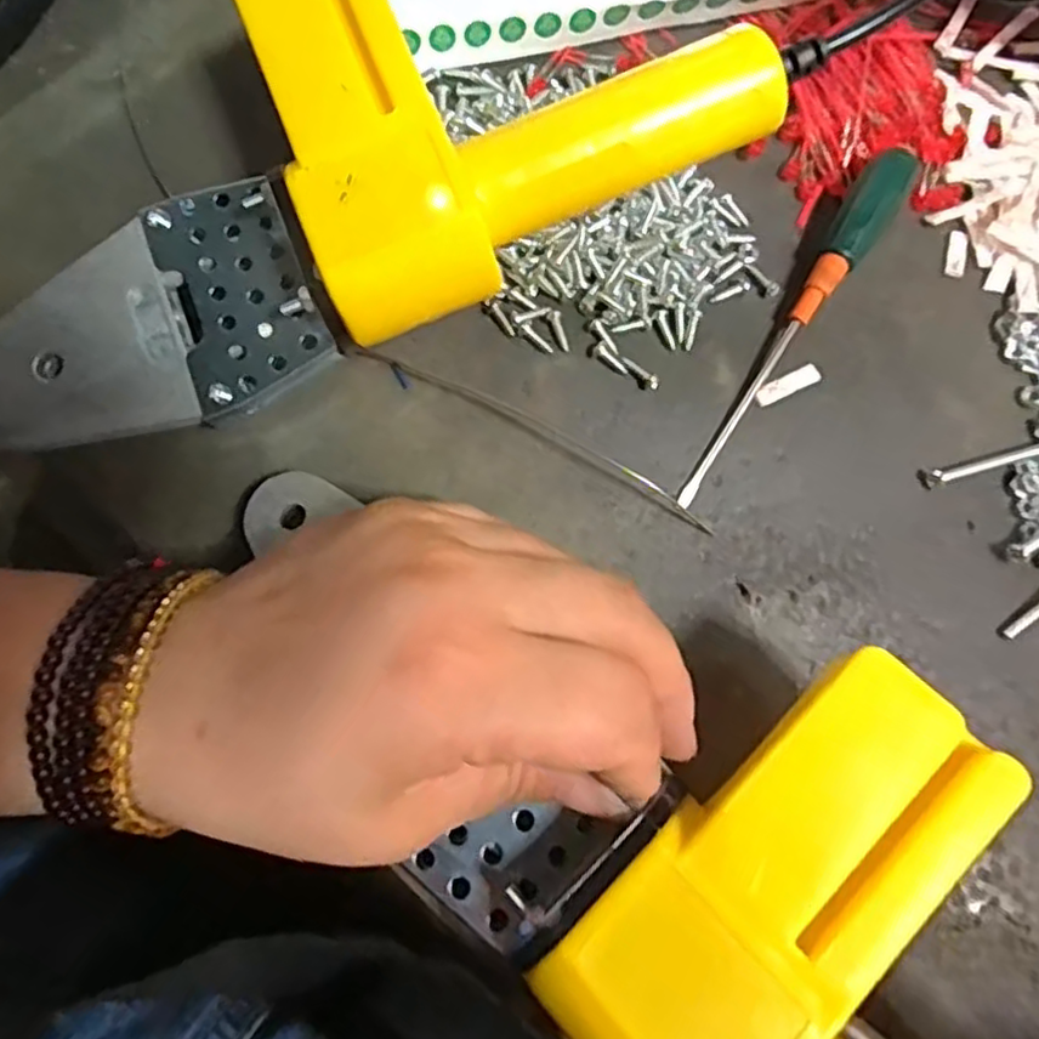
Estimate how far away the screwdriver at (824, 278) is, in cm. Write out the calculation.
Edges: (909, 150), (677, 500)
Actual size parallel to the image plane ≈ 13.9 cm
Size in the image = √((909 - 677)² + (500 - 150)²) = 420 px
Focal length ≈ 760 px
Distance = focal length · actual size / size in the image = 760 · 13.9 / 420 = 25.2 cm
